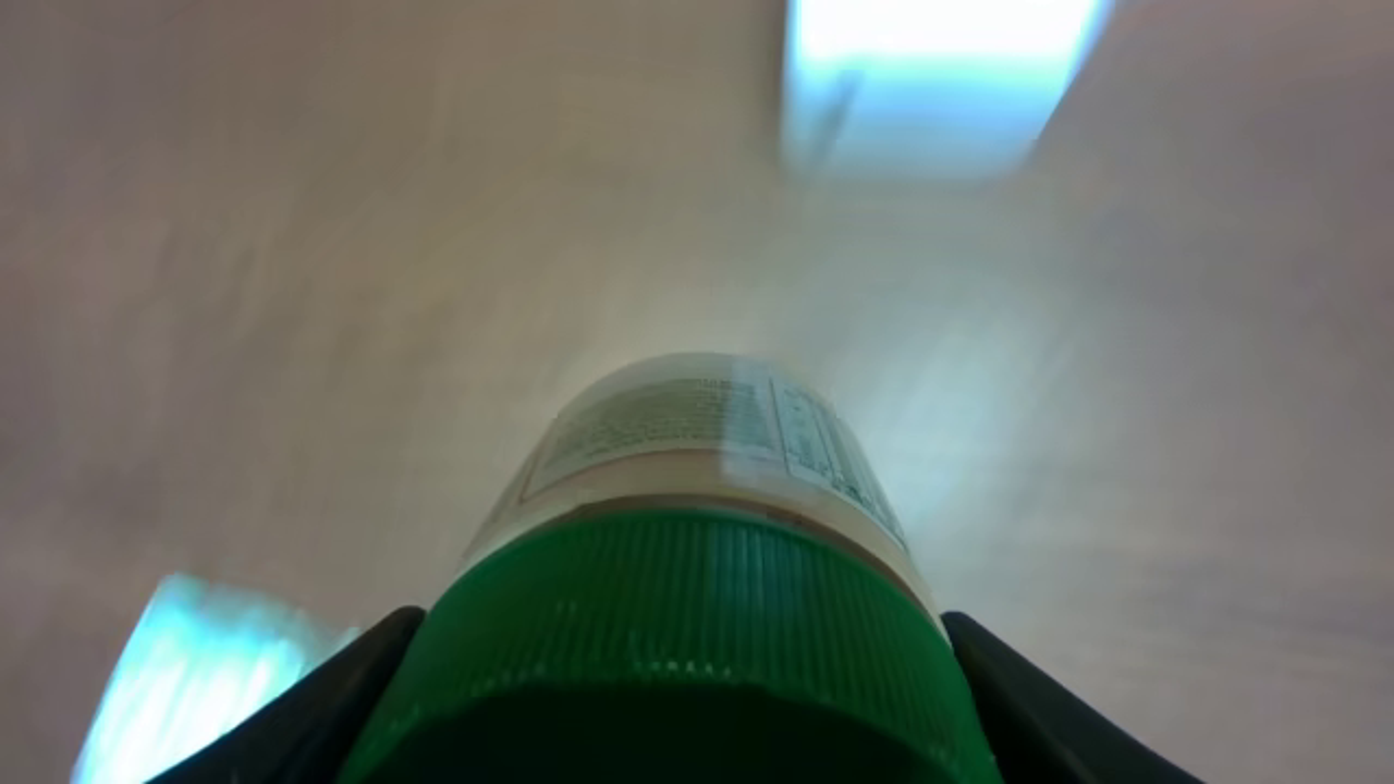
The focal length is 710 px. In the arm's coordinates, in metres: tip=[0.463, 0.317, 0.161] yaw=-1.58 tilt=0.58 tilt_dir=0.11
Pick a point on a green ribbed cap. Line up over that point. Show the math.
Green ribbed cap: pixel (669, 643)
Where the gripper would land: (689, 648)
Offset right in the image ~ 0.001 m
Offset up in the image ~ 0.008 m
Image right, in the arm's axes = (cos(yaw), sin(yaw)) = (cos(-1.58), sin(-1.58)) = (-0.009, -1.000)
Image up, in the arm's axes = (-sin(yaw), cos(yaw)) = (1.000, -0.009)
Move = offset right * image right + offset up * image up = 0.001 * (-0.009, -1.000) + 0.008 * (1.000, -0.009) = (0.008, -0.001) m
Target = tip + move = (0.463, 0.317) + (0.008, -0.001) = (0.471, 0.316) m
Length of the move = sqrt(0.008**2 + (-0.001)**2) = 0.008 m
Lined up to begin with (within 0.02 m)? 0.008 < 0.02, so yes
